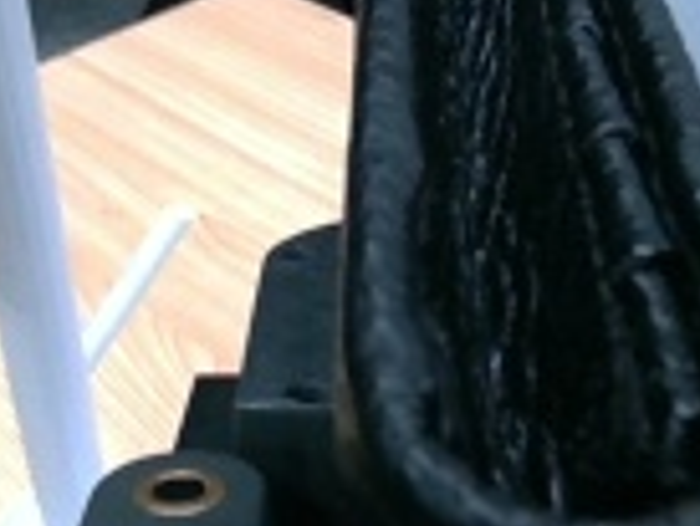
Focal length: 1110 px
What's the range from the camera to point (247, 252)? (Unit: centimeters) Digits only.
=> 45.7
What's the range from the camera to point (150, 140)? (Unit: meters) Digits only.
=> 0.522
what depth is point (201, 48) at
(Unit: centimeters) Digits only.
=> 59.4
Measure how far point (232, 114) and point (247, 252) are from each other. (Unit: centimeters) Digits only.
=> 11.0
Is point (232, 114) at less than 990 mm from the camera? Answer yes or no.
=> Yes
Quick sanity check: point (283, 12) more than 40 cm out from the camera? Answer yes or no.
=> Yes
